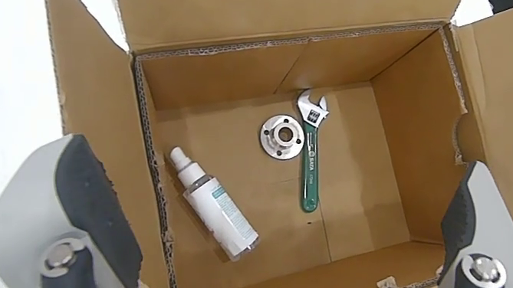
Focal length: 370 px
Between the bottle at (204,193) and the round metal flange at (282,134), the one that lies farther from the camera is the round metal flange.
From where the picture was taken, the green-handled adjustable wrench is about 43.8 centimetres away.
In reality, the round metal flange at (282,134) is 5.2 centimetres wide.
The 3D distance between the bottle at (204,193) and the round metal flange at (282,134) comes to 11.7 centimetres.
